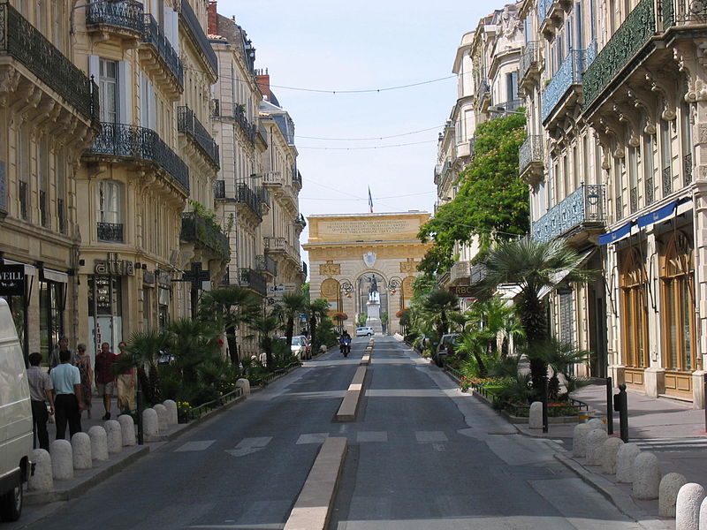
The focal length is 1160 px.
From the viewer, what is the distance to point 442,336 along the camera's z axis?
51000mm

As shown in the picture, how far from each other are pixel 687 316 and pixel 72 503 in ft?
49.5

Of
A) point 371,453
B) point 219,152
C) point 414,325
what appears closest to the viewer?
point 371,453

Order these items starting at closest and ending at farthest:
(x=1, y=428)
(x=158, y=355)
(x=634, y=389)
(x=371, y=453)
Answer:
(x=1, y=428)
(x=371, y=453)
(x=158, y=355)
(x=634, y=389)

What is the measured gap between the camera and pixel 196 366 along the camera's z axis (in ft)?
84.5

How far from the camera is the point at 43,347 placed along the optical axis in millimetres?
25859

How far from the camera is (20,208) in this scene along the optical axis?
24.4 m

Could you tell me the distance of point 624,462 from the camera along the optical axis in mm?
12984

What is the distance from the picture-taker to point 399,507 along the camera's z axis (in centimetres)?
1220

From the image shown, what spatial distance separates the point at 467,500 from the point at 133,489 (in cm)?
437

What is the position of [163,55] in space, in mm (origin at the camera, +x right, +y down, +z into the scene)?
(-6202, -6836, 37844)

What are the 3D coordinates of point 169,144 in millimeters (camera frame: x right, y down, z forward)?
(-6491, -4250, 40938)

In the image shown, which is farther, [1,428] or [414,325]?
[414,325]

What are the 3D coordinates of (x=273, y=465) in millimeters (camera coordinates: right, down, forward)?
(-1110, 2790, 16125)

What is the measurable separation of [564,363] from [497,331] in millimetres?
9282

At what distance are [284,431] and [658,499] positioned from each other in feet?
35.8

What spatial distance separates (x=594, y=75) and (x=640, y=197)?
3.59 meters

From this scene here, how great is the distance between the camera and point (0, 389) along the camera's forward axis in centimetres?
1141

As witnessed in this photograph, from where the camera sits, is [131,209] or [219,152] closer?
[131,209]

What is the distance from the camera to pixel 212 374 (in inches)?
1078

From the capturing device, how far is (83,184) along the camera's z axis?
34.0m

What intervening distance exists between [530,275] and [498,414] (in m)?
3.19

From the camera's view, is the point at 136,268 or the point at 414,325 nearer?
the point at 136,268
